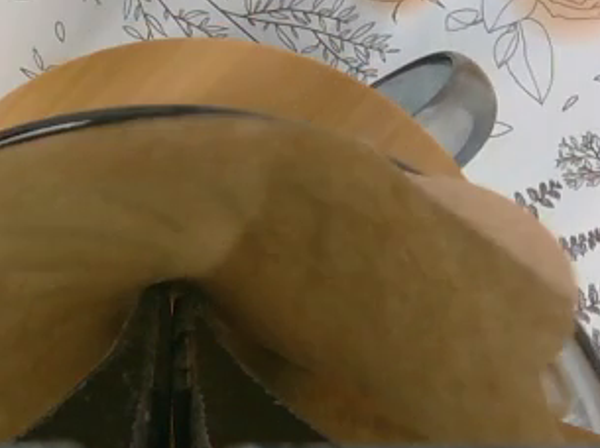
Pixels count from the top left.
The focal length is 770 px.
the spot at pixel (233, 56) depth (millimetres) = 143
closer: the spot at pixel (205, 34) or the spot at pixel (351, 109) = spot at pixel (351, 109)
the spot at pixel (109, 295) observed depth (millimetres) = 129
